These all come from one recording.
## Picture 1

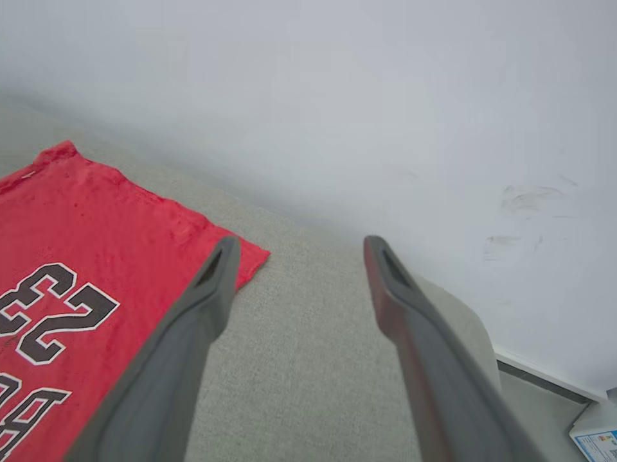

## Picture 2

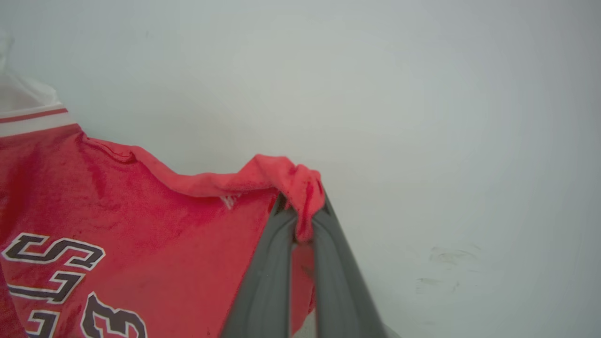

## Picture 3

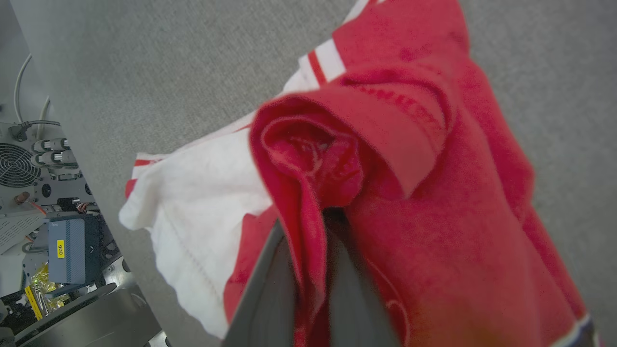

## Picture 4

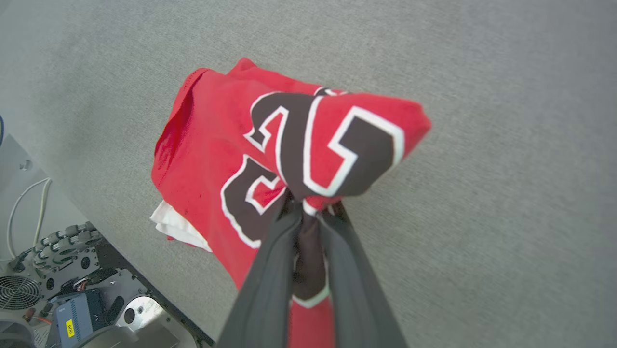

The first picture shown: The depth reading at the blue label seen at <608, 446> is 69.0 centimeters.
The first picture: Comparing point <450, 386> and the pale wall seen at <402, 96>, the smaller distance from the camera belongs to point <450, 386>.
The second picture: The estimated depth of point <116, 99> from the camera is 51.7 centimeters.
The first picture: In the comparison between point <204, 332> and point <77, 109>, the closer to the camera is point <204, 332>.
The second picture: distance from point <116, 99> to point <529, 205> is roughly 85.2 centimeters
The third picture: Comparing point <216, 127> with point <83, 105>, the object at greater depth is point <83, 105>.
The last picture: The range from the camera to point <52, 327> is 43.4 centimeters.
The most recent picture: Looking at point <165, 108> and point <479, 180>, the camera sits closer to point <479, 180>.
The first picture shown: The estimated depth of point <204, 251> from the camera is 38.4 centimeters.
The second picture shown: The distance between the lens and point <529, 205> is 37.0 centimeters.
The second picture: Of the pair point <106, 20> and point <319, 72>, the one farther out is point <106, 20>.
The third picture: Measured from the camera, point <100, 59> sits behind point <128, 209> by 2.2 centimeters.
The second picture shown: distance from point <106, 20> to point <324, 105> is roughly 45.9 centimeters
